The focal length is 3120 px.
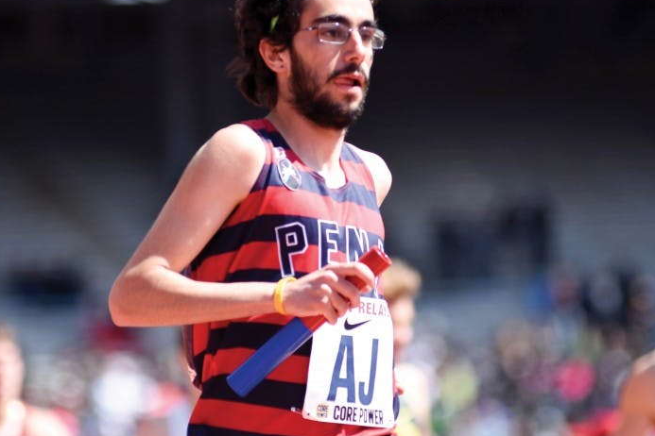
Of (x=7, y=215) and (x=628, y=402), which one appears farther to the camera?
(x=7, y=215)

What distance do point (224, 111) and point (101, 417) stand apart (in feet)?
75.5

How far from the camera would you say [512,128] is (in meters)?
59.7

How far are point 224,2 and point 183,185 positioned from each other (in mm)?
47934

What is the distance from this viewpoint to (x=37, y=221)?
53.9 metres

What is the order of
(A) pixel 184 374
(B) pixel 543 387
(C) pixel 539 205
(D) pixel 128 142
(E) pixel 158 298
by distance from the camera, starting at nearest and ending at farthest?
(E) pixel 158 298
(A) pixel 184 374
(B) pixel 543 387
(C) pixel 539 205
(D) pixel 128 142

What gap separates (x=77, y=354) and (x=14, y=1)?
18.4 meters

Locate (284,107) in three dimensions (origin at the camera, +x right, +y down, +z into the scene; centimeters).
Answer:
(-11, -28, 795)

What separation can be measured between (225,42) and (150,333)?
43.3ft

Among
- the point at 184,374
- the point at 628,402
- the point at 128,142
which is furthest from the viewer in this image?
the point at 128,142

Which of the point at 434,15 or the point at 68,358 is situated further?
the point at 434,15

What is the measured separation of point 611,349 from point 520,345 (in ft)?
3.75

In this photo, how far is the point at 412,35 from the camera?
212 ft

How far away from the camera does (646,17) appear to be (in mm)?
65423

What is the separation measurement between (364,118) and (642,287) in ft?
59.9

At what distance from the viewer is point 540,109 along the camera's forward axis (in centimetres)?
6110

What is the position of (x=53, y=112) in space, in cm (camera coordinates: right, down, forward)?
(-530, -204, 6019)

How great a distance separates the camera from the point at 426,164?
190 ft

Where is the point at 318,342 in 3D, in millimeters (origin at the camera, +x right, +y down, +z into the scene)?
(-20, 295, 7400)

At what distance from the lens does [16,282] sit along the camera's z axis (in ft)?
158

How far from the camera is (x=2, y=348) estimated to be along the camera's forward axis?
46.2 feet

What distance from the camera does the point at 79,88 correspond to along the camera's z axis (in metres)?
61.5
